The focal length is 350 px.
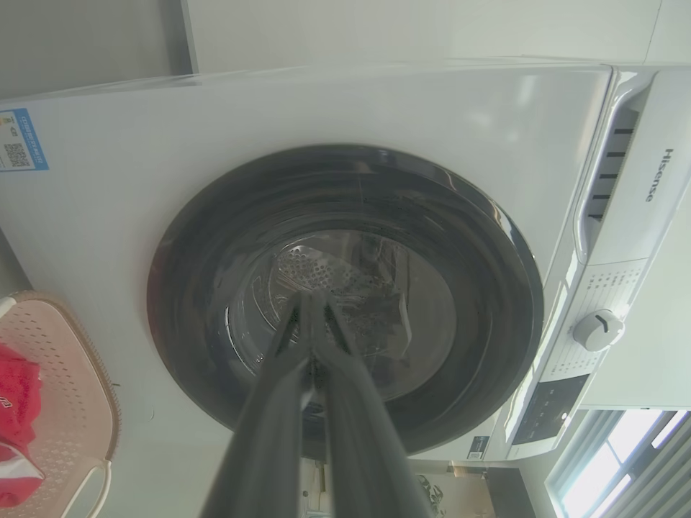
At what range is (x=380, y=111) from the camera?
351 mm

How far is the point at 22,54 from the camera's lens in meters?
0.499

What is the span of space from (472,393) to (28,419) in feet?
1.884

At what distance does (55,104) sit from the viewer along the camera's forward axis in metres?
0.353

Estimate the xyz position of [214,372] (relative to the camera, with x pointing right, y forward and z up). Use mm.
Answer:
(-182, 473, -158)

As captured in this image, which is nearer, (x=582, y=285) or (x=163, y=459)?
(x=582, y=285)

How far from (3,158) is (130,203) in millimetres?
163

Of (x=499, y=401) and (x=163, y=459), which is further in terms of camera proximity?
(x=163, y=459)

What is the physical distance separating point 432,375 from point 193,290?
0.339 meters

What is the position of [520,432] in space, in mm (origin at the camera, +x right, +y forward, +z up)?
(300, 613, -298)

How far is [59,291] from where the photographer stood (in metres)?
0.473

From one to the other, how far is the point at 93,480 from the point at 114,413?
0.090 meters

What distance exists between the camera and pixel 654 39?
35.57 inches

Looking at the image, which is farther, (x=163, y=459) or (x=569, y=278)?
(x=163, y=459)

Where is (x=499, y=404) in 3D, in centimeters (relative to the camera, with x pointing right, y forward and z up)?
(20.1, 47.1, -19.2)

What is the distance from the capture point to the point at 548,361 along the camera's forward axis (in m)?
0.531

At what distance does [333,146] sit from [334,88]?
0.053 m

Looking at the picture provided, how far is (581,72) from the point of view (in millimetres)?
342

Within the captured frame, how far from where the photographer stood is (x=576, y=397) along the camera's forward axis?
0.578 metres

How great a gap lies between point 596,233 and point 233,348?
1.569ft

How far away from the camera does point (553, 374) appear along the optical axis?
54.6cm
